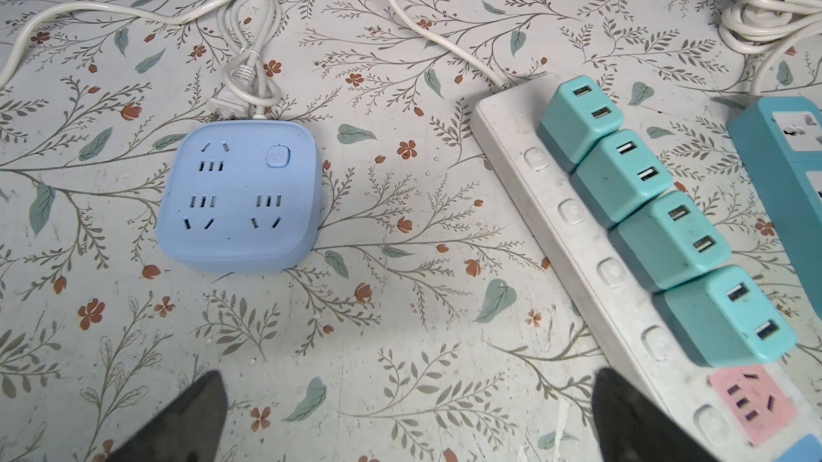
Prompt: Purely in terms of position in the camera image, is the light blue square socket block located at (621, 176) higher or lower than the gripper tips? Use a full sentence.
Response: In the camera image, the light blue square socket block located at (621, 176) appears higher than the gripper tips.

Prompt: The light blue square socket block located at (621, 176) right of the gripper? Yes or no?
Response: Yes

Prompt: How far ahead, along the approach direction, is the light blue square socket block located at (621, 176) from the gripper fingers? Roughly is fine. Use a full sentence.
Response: Ignoring sideways offset, the light blue square socket block located at (621, 176) is ahead of the fingertips along the gripper's pointing direction by 13 cm.

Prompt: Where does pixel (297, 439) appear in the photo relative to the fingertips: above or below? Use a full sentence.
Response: In the photo, pixel (297, 439) is below the fingertips.

